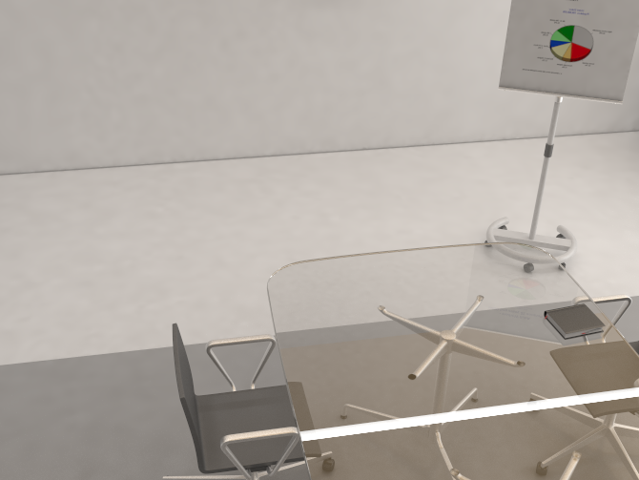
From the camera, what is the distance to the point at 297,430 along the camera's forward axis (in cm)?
297

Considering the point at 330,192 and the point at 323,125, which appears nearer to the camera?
the point at 330,192

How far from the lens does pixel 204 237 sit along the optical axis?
17.3 feet

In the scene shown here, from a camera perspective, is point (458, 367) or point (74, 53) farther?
point (74, 53)

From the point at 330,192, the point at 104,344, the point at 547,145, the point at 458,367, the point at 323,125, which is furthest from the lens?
the point at 323,125

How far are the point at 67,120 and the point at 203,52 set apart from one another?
1041 millimetres

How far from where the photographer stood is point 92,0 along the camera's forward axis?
17.7 ft

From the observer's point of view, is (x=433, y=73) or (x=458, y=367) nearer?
(x=458, y=367)

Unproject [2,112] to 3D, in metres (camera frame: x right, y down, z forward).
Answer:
(-2.11, -0.85, 5.67)

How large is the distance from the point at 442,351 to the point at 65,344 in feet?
6.88

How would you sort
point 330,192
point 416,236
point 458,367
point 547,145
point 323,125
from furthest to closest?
point 323,125 > point 330,192 > point 416,236 > point 547,145 > point 458,367

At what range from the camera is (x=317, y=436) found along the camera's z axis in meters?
2.84

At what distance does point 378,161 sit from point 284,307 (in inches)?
116

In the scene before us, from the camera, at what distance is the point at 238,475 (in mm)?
3456

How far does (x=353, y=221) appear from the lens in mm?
5467

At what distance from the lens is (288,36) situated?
5799 millimetres

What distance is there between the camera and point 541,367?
10.4ft

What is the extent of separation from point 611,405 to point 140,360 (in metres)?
2.31

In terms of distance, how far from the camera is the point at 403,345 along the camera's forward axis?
3.26 meters

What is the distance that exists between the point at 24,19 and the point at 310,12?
184 cm

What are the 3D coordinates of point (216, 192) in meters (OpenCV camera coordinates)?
(-0.70, -0.32, 5.76)

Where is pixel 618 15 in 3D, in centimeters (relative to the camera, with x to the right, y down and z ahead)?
(153, -115, 436)

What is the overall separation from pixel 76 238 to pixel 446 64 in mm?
2878
